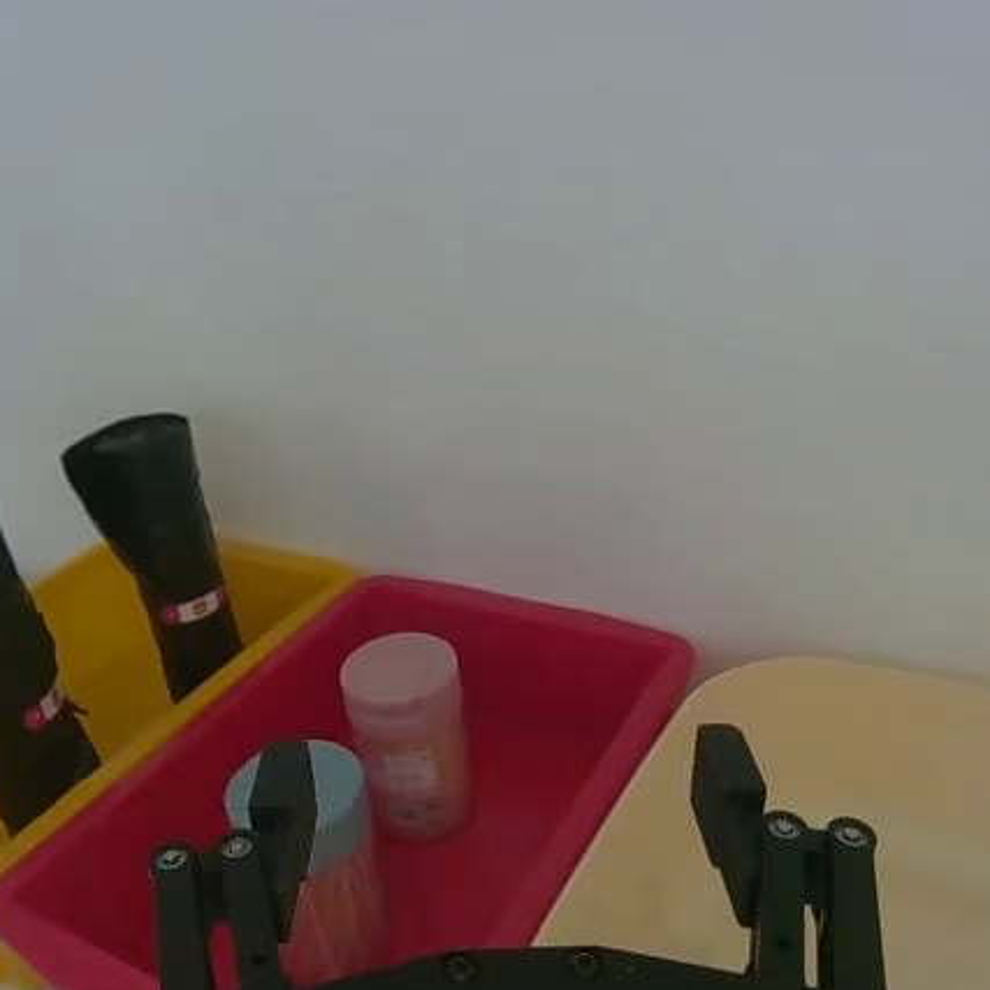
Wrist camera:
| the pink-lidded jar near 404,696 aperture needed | 2 inches |
